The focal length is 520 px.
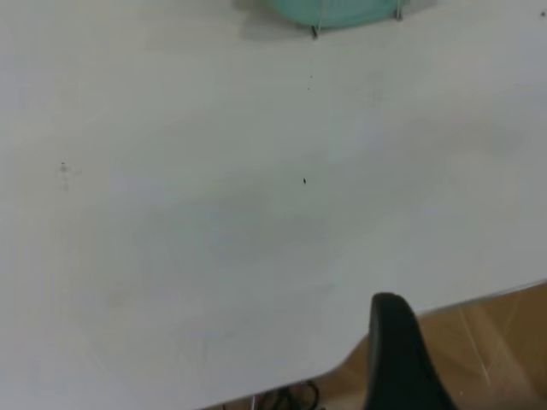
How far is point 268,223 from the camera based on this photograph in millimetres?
446

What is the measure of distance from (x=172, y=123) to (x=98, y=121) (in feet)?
0.225

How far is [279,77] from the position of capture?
497mm

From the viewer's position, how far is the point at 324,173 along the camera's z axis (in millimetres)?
460

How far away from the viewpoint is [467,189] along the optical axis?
449 millimetres

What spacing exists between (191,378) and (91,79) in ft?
0.975

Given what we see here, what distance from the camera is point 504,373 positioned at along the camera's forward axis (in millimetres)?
407

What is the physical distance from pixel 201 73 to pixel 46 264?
22.2cm

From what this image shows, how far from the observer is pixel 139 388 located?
0.405 meters

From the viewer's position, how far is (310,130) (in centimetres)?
47.6

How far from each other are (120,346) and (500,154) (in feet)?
1.170

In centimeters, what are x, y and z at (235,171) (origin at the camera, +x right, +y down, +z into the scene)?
(-3.9, -3.6, 46.5)

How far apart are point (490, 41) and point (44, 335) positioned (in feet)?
1.549

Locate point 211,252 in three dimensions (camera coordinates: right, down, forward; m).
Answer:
(-0.057, 0.035, 0.440)

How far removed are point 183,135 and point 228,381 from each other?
8.67 inches

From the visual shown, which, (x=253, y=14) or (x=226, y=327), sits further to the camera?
(x=253, y=14)

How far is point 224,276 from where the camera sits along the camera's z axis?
432 mm

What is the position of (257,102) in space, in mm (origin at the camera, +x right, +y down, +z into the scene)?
(-20, -102, 489)

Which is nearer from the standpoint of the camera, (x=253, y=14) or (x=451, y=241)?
(x=451, y=241)

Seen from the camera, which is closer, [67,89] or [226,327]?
[226,327]

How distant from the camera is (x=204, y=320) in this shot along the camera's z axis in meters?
0.420
